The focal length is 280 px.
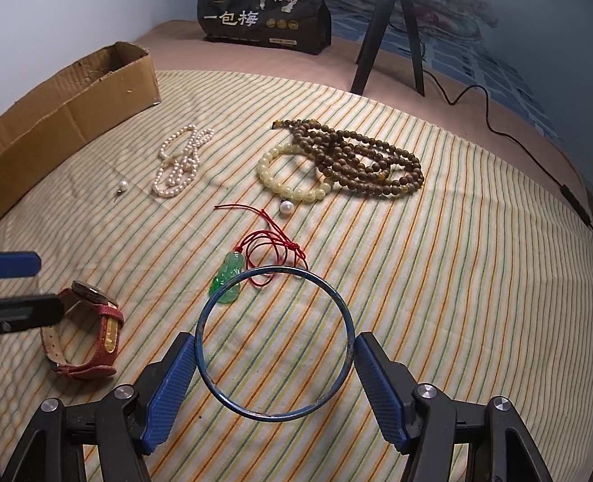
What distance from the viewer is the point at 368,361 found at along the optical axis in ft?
0.299

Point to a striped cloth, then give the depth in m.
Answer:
(438, 279), 0.158 m

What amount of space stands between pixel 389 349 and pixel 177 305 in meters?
0.118

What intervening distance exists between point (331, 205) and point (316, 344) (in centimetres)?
9.1

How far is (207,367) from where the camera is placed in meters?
0.124

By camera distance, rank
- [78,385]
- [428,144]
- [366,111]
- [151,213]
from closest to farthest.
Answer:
[78,385], [151,213], [428,144], [366,111]

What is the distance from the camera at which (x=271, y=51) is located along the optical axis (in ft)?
1.192

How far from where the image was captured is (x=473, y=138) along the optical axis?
26.9cm

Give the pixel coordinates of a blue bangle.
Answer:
[275,342]

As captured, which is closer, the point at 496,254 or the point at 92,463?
the point at 92,463

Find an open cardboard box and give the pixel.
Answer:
(55, 117)

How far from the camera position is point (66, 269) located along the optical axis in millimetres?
144

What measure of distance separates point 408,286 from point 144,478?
6.17 inches

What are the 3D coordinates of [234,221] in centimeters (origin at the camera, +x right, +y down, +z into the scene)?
(-3.9, -1.3, 17.2)

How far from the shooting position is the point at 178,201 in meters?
0.179

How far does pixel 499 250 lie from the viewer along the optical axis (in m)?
0.175

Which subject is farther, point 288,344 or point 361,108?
point 361,108

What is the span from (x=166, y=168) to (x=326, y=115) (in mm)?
154

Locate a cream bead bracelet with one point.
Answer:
(294, 180)

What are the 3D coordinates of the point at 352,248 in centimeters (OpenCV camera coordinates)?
(3.4, 0.4, 16.6)

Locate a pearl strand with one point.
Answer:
(182,162)

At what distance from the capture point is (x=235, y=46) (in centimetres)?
37.9
